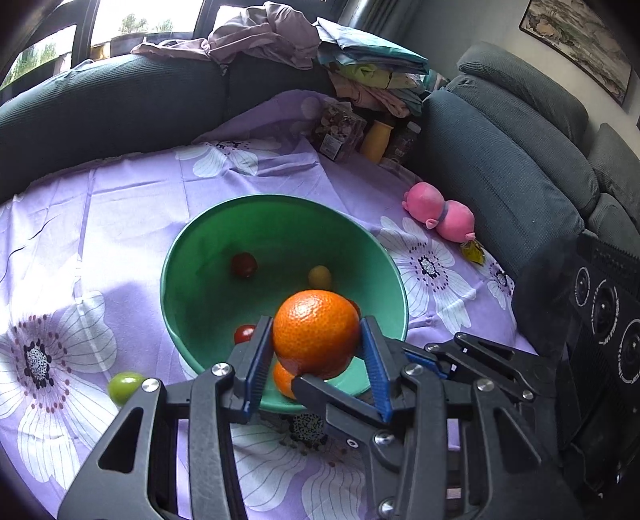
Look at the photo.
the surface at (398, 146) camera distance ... 23.9 in
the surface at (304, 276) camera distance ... 11.1 in
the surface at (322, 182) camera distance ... 16.1 in
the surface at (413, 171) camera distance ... 25.5 in
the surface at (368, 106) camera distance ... 22.0 in
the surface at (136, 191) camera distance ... 11.1 in
